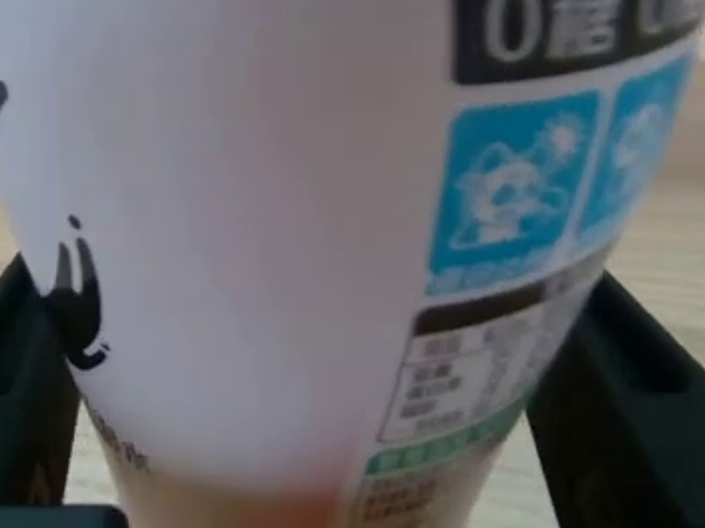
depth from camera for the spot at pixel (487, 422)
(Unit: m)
0.079 m.
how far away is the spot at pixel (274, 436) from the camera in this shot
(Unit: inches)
2.7 in.
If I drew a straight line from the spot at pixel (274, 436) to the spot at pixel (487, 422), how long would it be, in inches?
1.0 in.
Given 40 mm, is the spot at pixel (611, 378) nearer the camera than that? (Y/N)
N.
